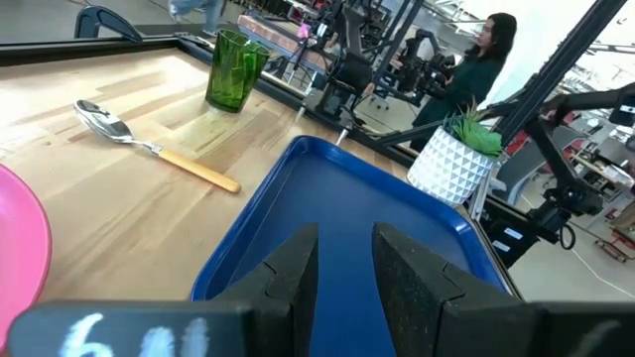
After the wrist spins the camera 180 degrees about its viewing axis, where does the plate near (25, 232) appear, left or right? Format: JSON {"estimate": "right"}
Moving sideways, through which edge could the plate near (25, 232) leave the frame only after the longer trip: right or left? Format: JSON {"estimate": "right"}
